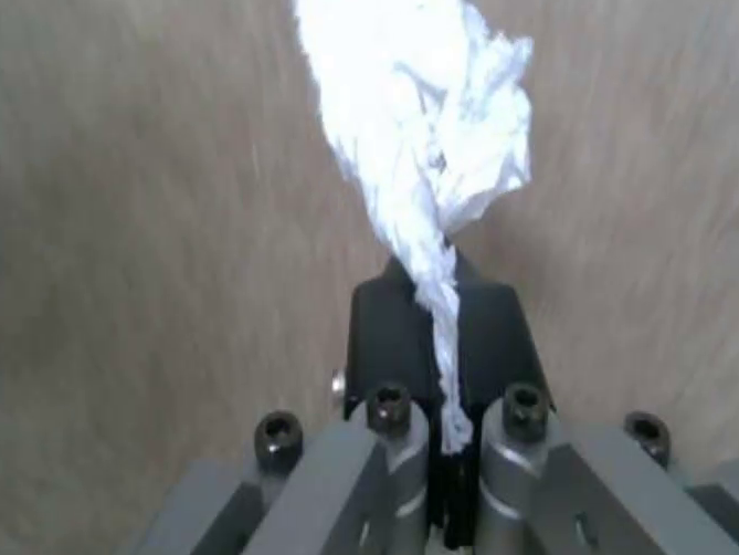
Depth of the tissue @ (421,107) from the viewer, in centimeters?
It's about 13.1 cm away.
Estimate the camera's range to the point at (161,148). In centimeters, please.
Looks like 20.5 cm.
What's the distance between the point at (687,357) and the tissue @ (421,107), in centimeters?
It comes to 11.5 cm.
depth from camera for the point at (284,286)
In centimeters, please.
It's roughly 18.6 cm from the lens.
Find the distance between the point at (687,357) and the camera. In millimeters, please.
Approximately 176 mm.
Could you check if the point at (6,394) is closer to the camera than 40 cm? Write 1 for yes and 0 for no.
1
